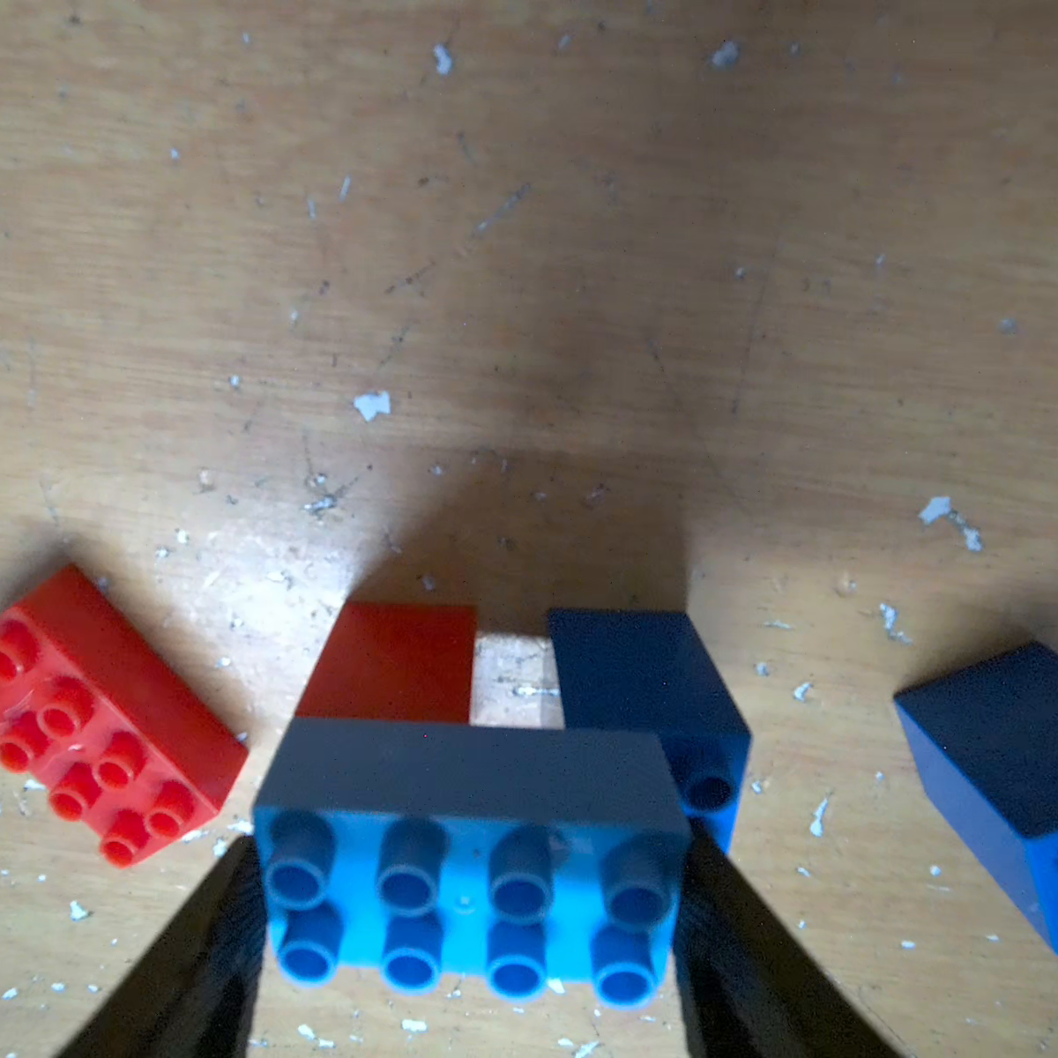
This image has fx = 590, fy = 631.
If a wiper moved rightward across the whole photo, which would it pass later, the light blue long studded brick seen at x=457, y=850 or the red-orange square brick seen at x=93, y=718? the light blue long studded brick
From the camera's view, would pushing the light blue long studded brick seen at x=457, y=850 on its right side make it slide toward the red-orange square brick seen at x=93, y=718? yes
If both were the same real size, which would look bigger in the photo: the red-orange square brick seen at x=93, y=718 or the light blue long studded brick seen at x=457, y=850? the light blue long studded brick
